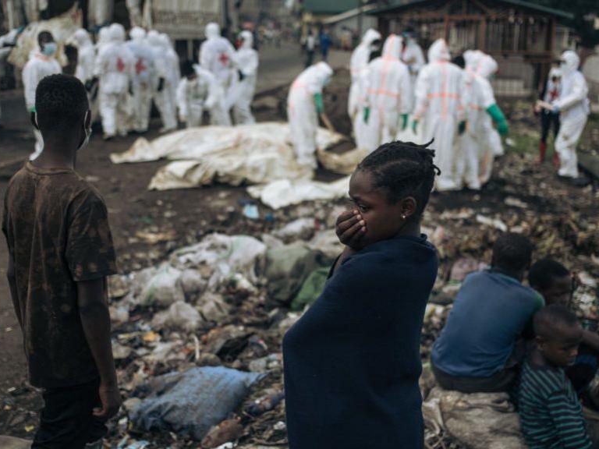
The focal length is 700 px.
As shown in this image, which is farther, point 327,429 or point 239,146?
point 239,146

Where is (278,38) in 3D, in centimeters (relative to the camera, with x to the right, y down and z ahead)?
(-114, -986, 3714)

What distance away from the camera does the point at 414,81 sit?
12.2 metres

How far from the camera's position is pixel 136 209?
7.86 m

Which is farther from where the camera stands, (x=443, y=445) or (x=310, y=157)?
(x=310, y=157)

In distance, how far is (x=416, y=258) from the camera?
1.93 metres

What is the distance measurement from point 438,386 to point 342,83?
14992 millimetres

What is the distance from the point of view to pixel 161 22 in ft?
46.7

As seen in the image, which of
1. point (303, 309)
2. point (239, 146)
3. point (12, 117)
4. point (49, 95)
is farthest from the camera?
point (12, 117)

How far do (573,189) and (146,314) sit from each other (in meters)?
6.67

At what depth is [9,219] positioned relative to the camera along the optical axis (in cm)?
249

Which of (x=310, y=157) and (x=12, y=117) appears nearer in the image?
(x=310, y=157)

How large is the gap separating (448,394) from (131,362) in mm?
2129

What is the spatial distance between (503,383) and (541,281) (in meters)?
0.67

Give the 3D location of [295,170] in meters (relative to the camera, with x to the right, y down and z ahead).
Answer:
(-0.05, -0.73, 9.43)

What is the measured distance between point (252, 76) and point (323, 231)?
673 cm

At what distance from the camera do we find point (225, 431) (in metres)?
3.59

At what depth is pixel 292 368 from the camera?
198 cm

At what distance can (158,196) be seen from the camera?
8278mm

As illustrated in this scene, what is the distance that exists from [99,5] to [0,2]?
1.98 metres

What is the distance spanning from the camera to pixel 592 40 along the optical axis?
22456mm

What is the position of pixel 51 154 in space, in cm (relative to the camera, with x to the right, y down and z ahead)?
(-85, -24, 240)

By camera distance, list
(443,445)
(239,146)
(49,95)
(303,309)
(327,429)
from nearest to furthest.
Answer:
(327,429)
(49,95)
(443,445)
(303,309)
(239,146)
